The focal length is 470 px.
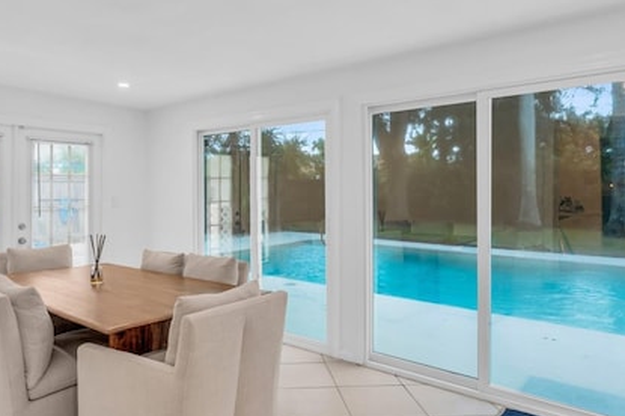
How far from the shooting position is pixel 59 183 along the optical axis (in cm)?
464

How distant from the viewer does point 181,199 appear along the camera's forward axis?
5.01m

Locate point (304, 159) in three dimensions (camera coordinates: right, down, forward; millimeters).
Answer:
(-78, -431, 4087)

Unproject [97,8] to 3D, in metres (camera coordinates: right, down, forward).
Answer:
(-1.17, -1.09, 2.42)

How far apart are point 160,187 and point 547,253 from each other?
3.93m

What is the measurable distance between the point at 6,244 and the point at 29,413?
2.80 metres

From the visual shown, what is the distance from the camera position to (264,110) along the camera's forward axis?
4232 mm

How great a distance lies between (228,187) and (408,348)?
90.4 inches

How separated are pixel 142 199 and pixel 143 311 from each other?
132 inches

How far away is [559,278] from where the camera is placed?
302 centimetres

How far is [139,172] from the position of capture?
17.5ft

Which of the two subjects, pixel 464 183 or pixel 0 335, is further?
pixel 464 183

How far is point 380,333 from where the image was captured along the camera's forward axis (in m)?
3.78

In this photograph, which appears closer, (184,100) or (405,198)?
(405,198)

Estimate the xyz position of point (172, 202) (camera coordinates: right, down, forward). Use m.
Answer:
(-1.57, -0.06, 5.12)

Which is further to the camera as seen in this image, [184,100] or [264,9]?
[184,100]

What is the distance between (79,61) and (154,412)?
2.77 metres

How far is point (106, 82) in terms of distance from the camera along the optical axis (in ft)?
13.2

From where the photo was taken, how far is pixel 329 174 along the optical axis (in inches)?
150

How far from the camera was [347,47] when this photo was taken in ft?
10.6

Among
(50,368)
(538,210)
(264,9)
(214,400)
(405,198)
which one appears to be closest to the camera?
(214,400)

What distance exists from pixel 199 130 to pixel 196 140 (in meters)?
0.12

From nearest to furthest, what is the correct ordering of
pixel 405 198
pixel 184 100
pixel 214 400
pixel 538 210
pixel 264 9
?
pixel 214 400
pixel 264 9
pixel 538 210
pixel 405 198
pixel 184 100
